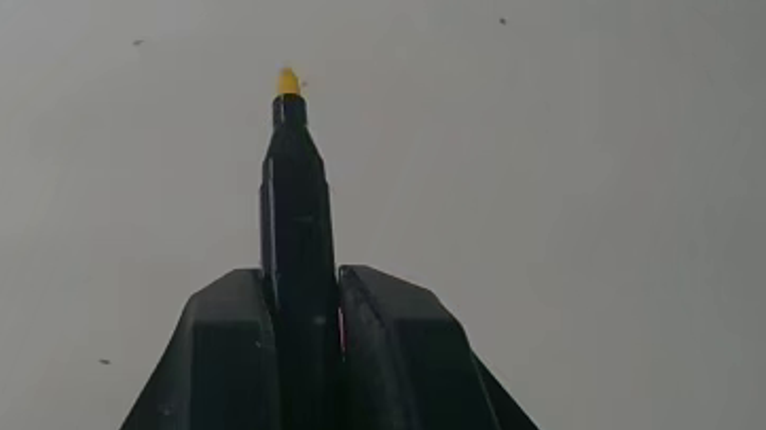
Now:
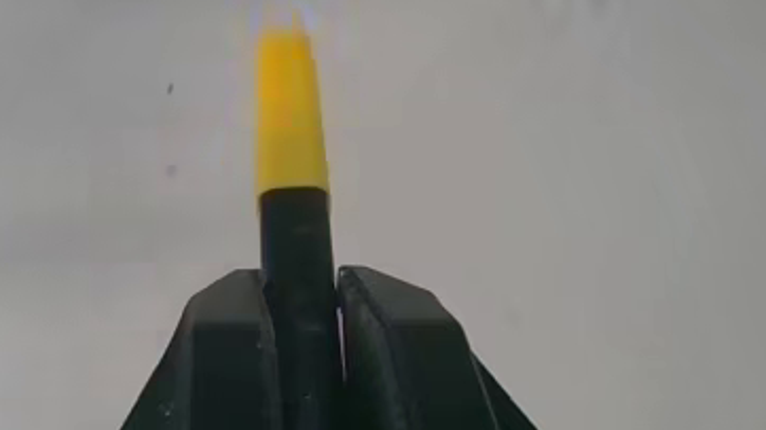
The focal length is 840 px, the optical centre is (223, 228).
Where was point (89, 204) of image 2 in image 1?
[70, 42]
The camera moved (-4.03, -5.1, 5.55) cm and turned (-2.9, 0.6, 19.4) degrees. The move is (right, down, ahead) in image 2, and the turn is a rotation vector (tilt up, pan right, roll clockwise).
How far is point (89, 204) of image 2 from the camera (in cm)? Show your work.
Same point in image 1: (70, 42)
Lens distortion: small
Corrected for the turn = (70, 42) rotated by (2.9, -0.6, -19.4) degrees = (-2, 61)
Shift in y = 61 − 204 = -143 px
Pixels from centre = 61 − 228 = -167 px
Depth = (focal length × move down − pixels from centre × move ahead) ÷ shift = (840 × (-5.1) − (-167) × 5.55) ÷ (-143) = (-4284 − (-926.85)) ÷ (-143) = -3357.15 ÷ (-143) = 23.5 cm
